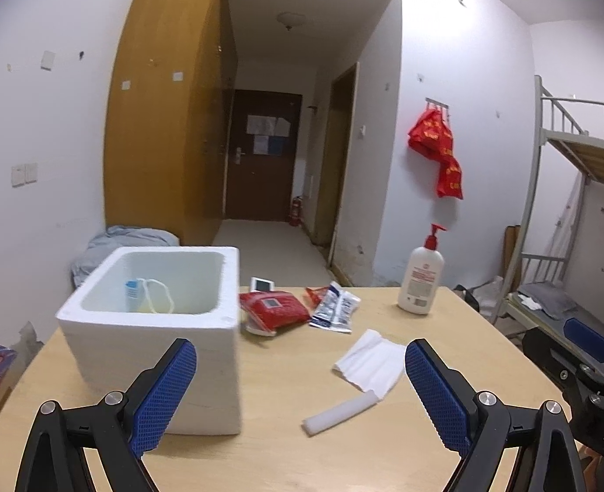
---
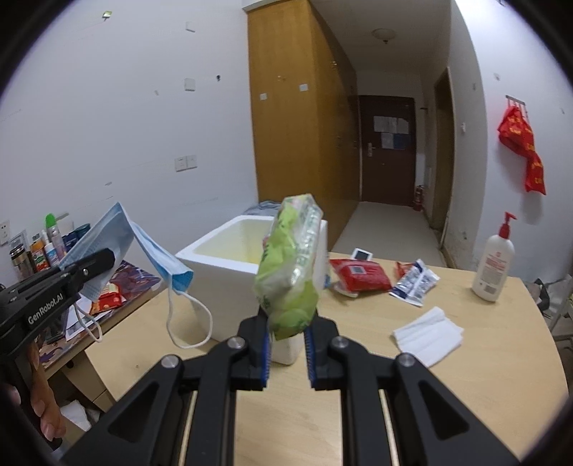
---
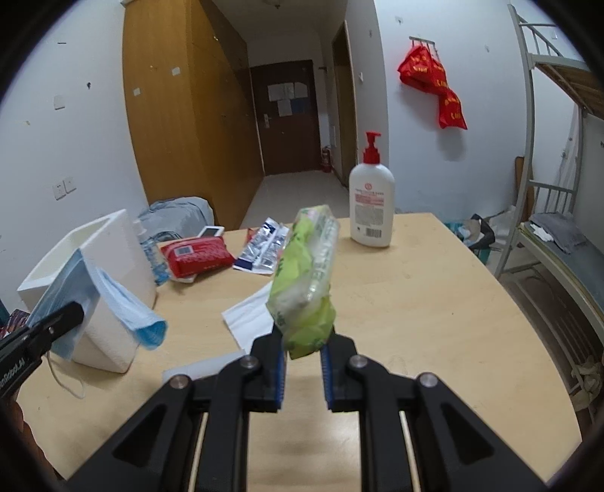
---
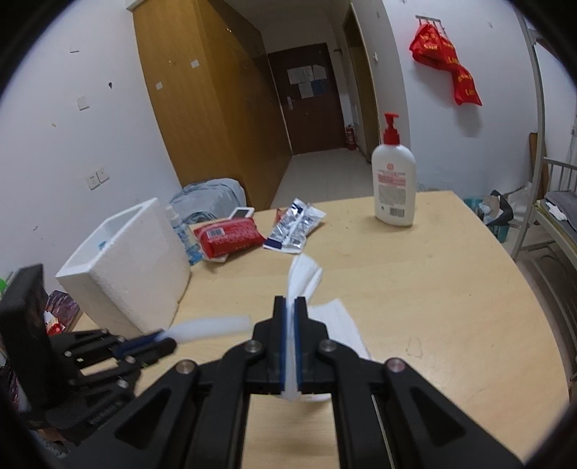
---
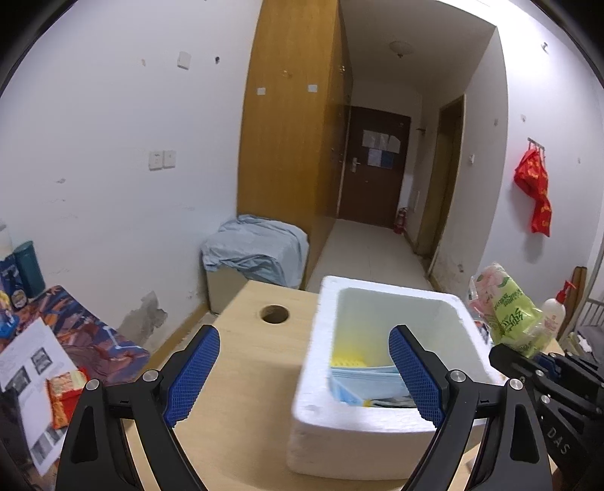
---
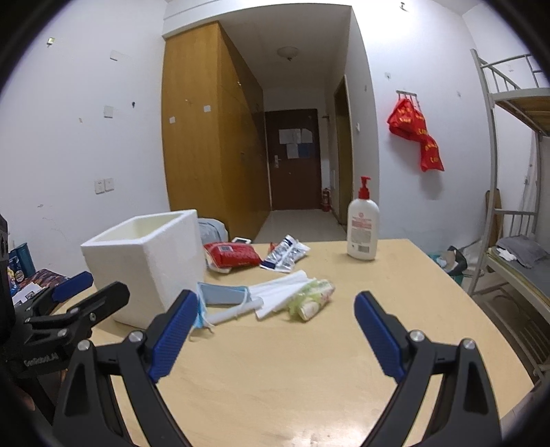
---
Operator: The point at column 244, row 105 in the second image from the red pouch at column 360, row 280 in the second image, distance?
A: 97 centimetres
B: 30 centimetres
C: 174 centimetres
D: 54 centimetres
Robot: C
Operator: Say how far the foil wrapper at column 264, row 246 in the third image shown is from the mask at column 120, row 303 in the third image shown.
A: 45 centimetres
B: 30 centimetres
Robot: B
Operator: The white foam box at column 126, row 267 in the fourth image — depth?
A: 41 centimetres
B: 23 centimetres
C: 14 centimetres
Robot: B
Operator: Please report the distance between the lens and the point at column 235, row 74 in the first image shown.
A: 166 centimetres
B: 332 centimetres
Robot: B
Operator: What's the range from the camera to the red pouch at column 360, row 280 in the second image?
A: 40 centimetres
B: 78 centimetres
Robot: A
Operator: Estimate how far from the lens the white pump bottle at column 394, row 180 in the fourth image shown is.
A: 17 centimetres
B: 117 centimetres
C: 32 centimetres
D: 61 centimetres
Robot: C
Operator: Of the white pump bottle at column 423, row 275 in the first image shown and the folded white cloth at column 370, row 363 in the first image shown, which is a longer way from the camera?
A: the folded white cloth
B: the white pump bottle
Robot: B
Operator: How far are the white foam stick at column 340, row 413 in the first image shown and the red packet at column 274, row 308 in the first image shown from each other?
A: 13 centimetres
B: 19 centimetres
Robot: B
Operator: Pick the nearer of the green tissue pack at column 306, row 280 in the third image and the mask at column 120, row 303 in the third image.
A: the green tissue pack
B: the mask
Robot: A
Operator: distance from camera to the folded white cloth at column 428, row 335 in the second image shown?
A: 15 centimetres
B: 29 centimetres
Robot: B
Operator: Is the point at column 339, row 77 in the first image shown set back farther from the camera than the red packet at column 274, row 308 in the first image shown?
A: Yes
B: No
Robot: A
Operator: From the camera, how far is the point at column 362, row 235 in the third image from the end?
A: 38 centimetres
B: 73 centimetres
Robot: A
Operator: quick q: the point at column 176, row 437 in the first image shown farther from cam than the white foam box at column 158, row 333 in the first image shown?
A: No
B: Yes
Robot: B
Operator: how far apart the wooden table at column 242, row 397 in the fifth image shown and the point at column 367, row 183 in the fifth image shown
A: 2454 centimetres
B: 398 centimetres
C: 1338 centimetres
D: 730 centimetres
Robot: B
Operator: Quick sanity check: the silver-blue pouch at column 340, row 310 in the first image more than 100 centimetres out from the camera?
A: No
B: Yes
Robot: A
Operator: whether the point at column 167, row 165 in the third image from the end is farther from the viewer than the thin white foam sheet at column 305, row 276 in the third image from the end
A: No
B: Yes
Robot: B
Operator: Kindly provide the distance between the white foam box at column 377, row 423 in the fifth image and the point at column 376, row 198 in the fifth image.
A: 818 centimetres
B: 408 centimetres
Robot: B
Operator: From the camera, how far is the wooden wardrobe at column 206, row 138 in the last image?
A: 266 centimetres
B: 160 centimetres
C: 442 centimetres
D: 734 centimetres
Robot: B
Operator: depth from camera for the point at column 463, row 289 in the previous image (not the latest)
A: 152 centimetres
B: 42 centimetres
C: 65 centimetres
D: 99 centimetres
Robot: A
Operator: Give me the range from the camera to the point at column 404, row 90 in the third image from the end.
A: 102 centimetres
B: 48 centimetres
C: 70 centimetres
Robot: A
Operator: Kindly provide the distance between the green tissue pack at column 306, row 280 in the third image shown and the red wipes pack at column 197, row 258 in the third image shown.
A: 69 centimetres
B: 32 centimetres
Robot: B
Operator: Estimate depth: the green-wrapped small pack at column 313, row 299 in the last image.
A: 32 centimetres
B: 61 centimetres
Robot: A
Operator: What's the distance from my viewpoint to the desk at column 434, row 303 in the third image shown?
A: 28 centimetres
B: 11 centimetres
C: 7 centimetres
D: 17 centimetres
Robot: A
